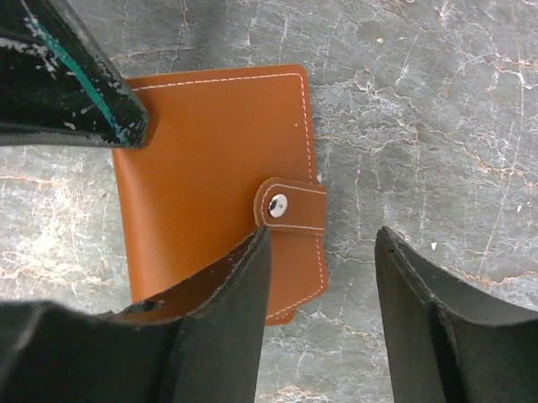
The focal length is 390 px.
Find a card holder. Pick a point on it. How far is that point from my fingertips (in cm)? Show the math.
Where the fingertips would meet: at (323, 234), depth ≈ 15.0 cm
Card holder: at (217, 181), depth ≈ 13.9 cm
Ahead = object depth - fingertip depth = 13.9 - 15.0 = -1.1 cm
Right of the fingertips ≈ -3.8 cm
Down from the fingertips ≈ -2.0 cm
Distance = sqrt(ahead^2 + right^2 + down^2) = sqrt((-1.1)^2 + (-3.8)^2 + (-2.0)^2) = 4.4 cm
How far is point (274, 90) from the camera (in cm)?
15.2
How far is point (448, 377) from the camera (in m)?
0.062
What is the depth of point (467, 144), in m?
0.207
